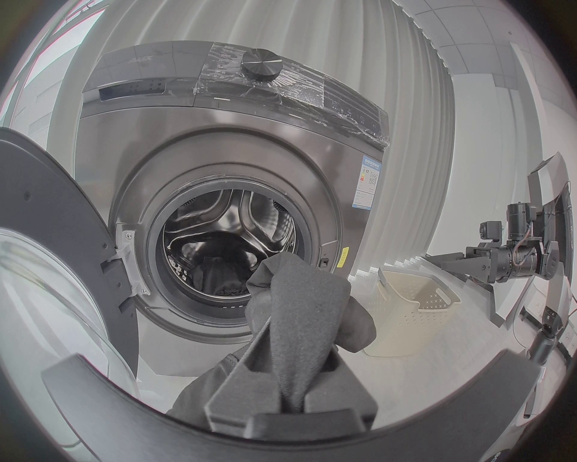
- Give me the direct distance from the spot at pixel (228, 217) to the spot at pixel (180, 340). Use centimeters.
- about 38.7 cm
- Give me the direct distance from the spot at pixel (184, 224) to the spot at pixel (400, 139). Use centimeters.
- about 133.3 cm
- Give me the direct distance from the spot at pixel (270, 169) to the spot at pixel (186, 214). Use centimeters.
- about 39.0 cm
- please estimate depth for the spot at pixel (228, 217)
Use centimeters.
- about 50.4 cm
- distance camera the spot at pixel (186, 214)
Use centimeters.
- about 46.5 cm
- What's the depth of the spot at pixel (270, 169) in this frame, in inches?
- about 9.2 in
